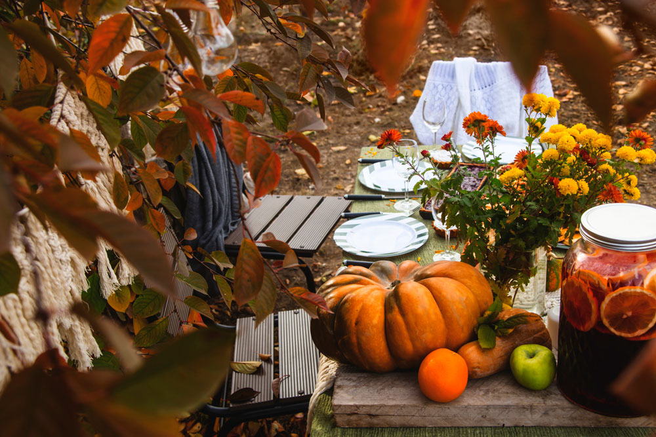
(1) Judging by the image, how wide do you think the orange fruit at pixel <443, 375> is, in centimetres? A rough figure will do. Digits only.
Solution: 8
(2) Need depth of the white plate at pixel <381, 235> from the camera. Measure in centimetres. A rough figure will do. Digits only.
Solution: 175
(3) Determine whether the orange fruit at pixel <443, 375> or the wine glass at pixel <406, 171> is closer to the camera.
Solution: orange fruit
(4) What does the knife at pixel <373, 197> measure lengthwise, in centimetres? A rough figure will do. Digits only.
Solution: 20
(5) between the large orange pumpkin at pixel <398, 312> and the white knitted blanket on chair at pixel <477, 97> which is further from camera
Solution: white knitted blanket on chair
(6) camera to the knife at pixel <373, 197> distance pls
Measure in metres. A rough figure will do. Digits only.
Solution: 1.96
